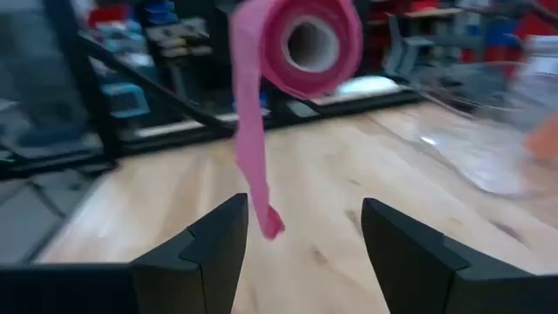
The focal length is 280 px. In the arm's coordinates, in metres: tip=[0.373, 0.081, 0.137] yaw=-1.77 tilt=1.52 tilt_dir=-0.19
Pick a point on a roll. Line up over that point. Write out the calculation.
Roll: pixel (277, 26)
Where the gripper would land: below the picture
Gap right in the picture: about 0.000 m
Gap up in the picture: about 0.019 m
Picture right, in the arm's axes = (cos(yaw), sin(yaw)) = (cos(-1.77), sin(-1.77)) = (-0.198, -0.980)
Picture up, in the arm's axes = (-sin(yaw), cos(yaw)) = (0.980, -0.198)
Move = gap right * picture right + gap up * picture up = 0.000 * (-0.198, -0.980) + 0.019 * (0.980, -0.198) = (0.019, -0.004) m
Target = tip + move = (0.373, 0.081) + (0.019, -0.004) = (0.392, 0.077) m
Distance to move = sqrt(0.019^2 + (-0.004)^2) = 0.019 m
Lined up before the move (within 0.02 m)? 0.019 < 0.02, so yes
